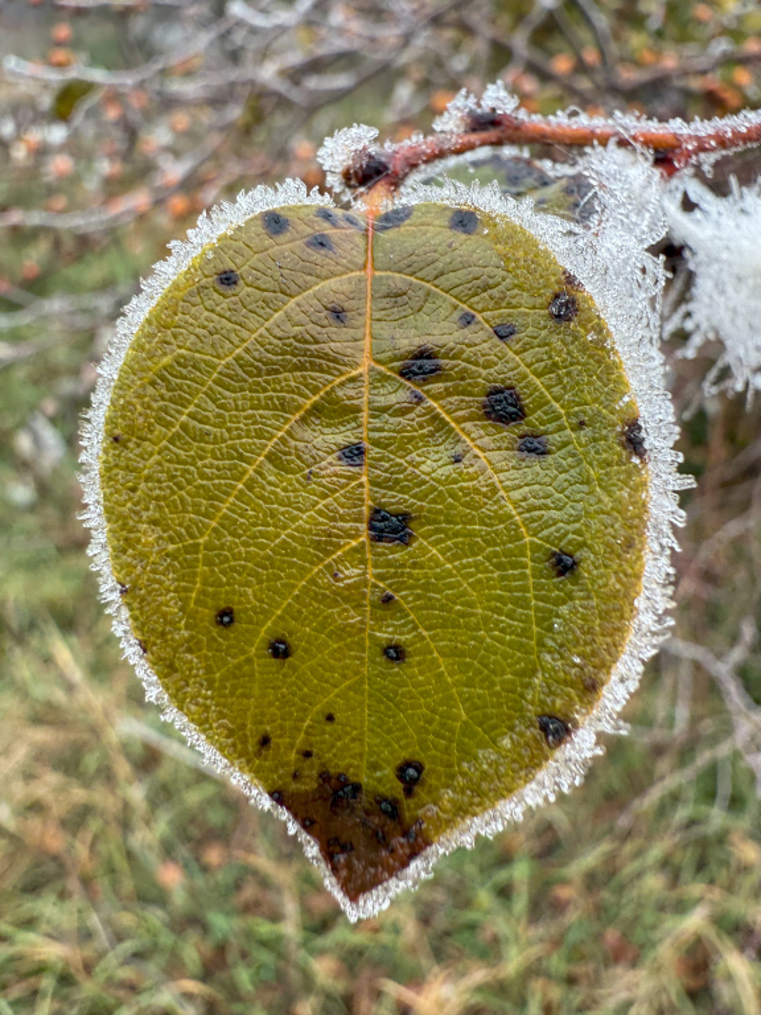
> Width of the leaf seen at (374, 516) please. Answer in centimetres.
About 4.3cm, judging by the image.
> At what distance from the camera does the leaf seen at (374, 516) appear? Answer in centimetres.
It's roughly 8.0cm from the lens.
